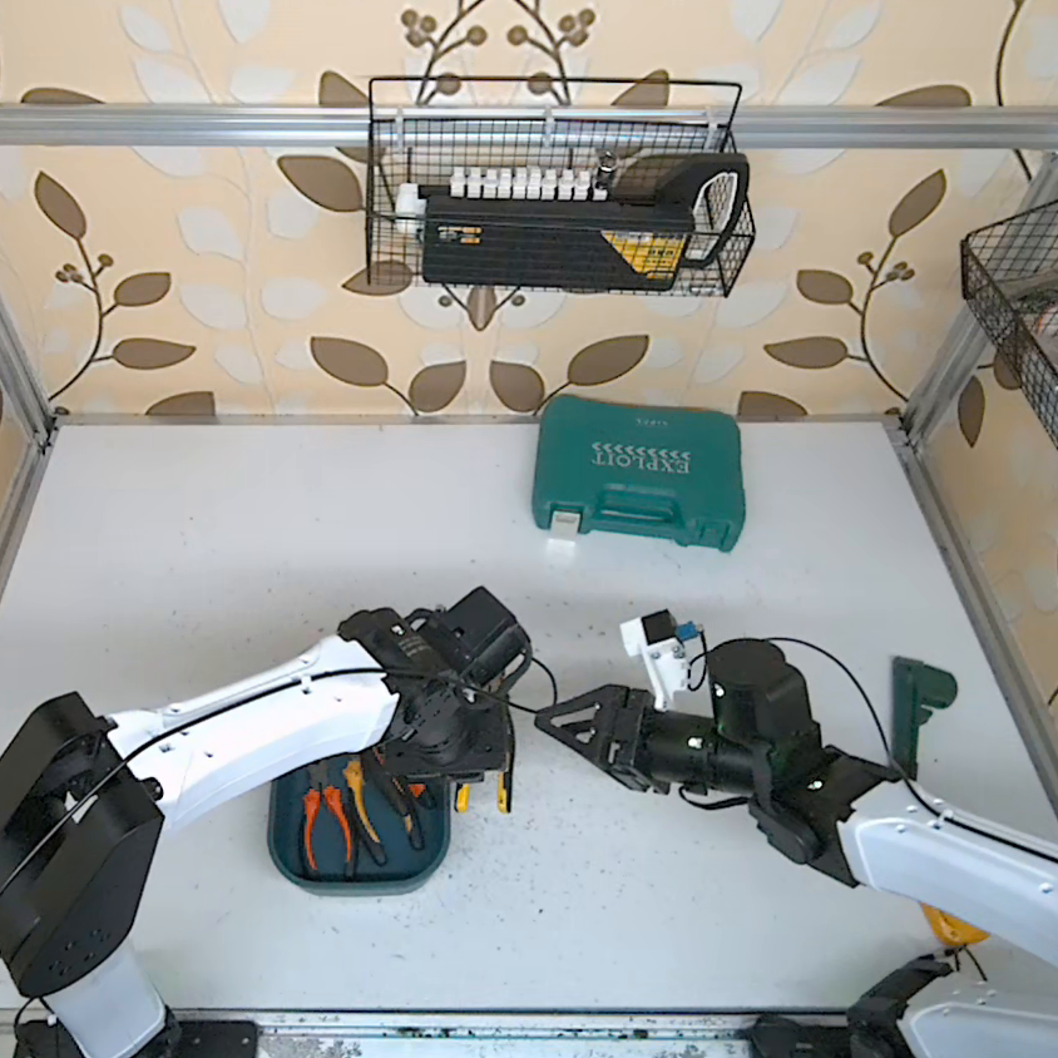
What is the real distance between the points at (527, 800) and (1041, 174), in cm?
85.6
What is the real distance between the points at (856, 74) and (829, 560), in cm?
52.9
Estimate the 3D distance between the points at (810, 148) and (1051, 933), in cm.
78.4
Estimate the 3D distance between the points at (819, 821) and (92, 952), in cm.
46.3
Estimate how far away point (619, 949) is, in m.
0.824
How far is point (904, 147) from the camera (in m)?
0.981
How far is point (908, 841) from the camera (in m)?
0.571
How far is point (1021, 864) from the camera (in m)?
0.514
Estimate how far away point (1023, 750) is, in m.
0.950
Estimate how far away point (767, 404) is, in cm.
125.1
